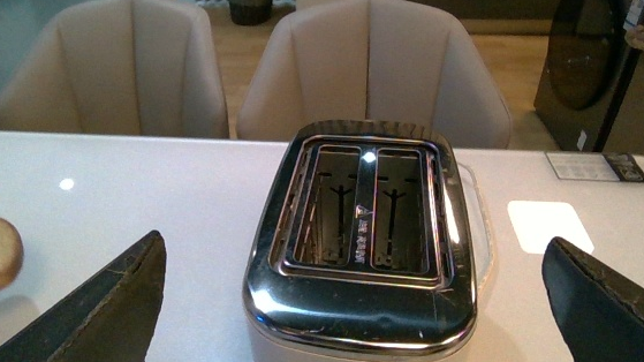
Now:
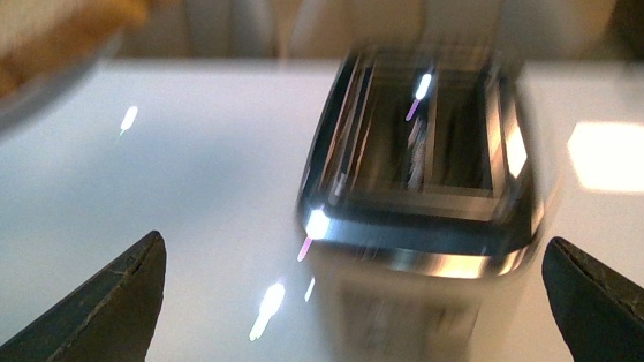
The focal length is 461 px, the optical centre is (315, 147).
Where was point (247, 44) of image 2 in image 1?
[196, 118]
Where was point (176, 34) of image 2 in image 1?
[125, 105]
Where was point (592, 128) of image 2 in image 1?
[523, 205]
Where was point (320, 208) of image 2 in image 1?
[268, 282]
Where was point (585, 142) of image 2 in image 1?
[518, 217]
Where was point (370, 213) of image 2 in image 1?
[317, 287]
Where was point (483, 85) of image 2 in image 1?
[422, 164]
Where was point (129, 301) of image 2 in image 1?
on the gripper
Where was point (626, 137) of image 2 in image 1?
[553, 213]
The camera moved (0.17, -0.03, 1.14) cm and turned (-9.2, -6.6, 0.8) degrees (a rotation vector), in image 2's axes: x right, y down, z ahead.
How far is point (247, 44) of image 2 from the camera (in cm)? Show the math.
Same point in image 1: (196, 118)
Lens distortion: small
With the camera's turn undone = (196, 118) rotated by (9.2, 6.6, -0.8) degrees = (248, 45)
Disparity in x = 248 − 247 = 1 px, too small to triangulate
Depth ≈ 88.4 cm
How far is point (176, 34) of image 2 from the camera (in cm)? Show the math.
Same point in image 1: (125, 105)
Lens distortion: small
With the camera's turn undone = (125, 105) rotated by (9.2, 6.6, -0.8) degrees = (179, 34)
Disparity in x = 179 − 176 = 3 px, too small to triangulate
Depth ≈ 98.5 cm
